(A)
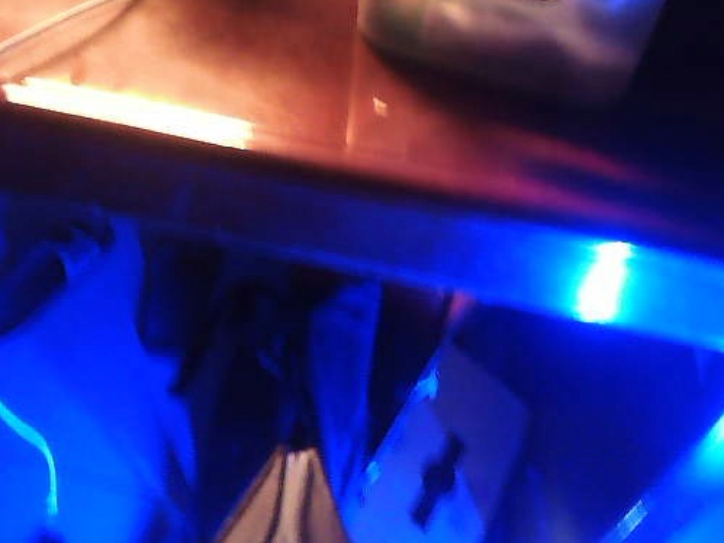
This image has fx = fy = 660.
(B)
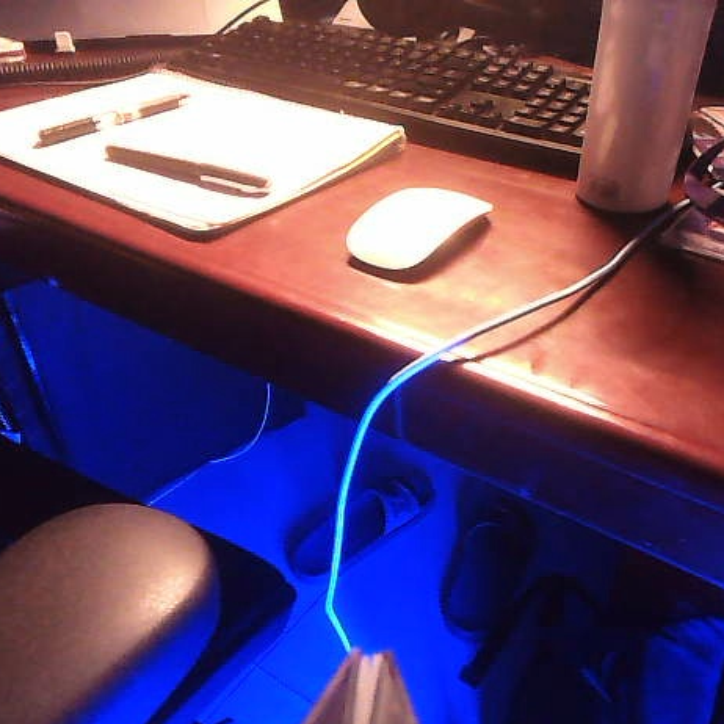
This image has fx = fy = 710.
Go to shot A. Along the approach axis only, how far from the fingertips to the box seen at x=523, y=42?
The box seen at x=523, y=42: 24.8 centimeters.
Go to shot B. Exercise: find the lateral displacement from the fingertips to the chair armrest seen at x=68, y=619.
13.7 centimeters to the left or so.
